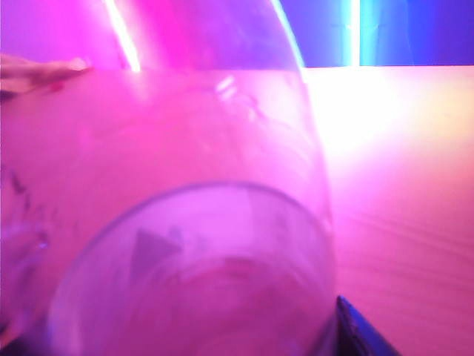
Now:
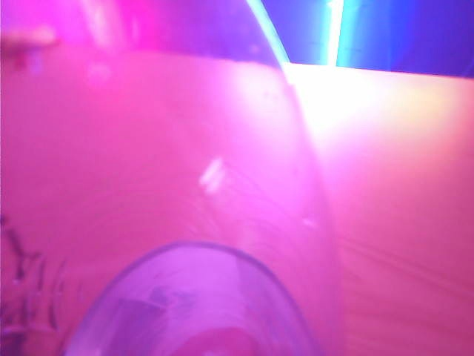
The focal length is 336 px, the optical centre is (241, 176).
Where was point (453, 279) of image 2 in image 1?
[422, 229]
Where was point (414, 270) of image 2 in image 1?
[383, 223]
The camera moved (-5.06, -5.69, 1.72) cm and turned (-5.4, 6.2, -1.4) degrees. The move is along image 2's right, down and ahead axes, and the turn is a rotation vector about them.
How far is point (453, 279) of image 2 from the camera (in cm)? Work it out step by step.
Same point in image 1: (422, 229)
Lens distortion: small
Corrected for the turn = (422, 229) rotated by (5.4, -6.2, 1.4) degrees = (375, 199)
Shift in y = 199 - 279 = -80 px
Pixels from centre = 199 - 176 = 23 px
Depth = (focal length · move down - pixels from centre · move ahead) / shift = (336 · (-5.69) - 23 · 1.72) / (-80) = (-1911.84 - 39.56) / (-80) = -1951.4 / (-80) = 24.4 cm
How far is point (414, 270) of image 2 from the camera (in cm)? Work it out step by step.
Same point in image 1: (383, 223)
Lens distortion: small
Corrected for the turn = (383, 223) rotated by (5.4, -6.2, 1.4) degrees = (340, 193)
Shift in y = 193 - 270 = -77 px
Pixels from centre = 193 - 176 = 17 px
Depth = (focal length · move down - pixels from centre · move ahead) / shift = (336 · (-5.69) - 17 · 1.72) / (-77) = (-1911.84 - 29.24) / (-77) = -1941.08 / (-77) = 25.2 cm
